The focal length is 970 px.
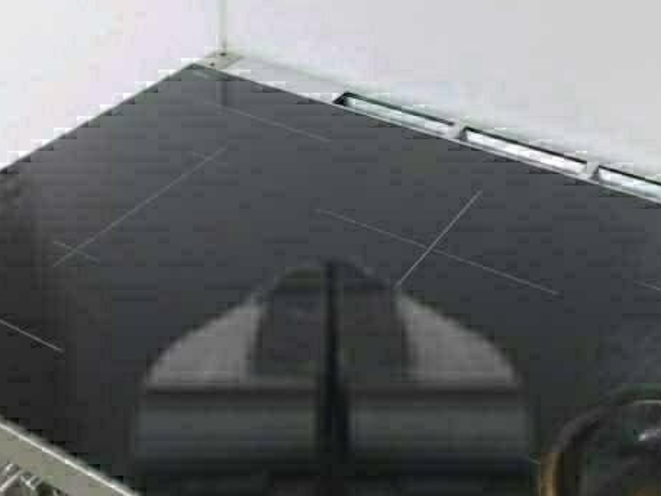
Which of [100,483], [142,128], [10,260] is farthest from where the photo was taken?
[142,128]

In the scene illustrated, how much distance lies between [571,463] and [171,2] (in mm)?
671

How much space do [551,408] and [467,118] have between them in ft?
1.224

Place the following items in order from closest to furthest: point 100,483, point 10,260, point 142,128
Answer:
point 100,483 < point 10,260 < point 142,128

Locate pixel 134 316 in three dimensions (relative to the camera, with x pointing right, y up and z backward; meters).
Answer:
(-0.140, -0.049, -0.689)

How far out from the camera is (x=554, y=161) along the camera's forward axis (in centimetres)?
87.4

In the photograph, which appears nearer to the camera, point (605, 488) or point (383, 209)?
point (605, 488)

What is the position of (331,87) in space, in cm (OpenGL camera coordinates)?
(0.1, 16.1, -97.0)

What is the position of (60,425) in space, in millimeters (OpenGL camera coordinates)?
(-168, -110, -602)

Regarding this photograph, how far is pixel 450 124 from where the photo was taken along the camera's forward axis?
92.3 centimetres

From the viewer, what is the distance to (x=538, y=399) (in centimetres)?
63.3

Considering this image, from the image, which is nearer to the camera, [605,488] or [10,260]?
[605,488]

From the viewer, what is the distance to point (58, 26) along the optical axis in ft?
3.675

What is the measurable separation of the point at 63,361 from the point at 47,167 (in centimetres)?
25.5

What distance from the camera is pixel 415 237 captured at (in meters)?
0.776

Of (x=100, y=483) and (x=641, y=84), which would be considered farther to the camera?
(x=641, y=84)

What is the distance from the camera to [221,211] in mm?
798

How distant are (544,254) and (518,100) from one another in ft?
0.613

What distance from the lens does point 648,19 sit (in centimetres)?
78.5

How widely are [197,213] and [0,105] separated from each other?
285 millimetres

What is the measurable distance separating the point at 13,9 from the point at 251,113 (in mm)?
394

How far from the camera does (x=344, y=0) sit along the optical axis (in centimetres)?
91.8

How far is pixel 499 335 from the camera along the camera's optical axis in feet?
2.243
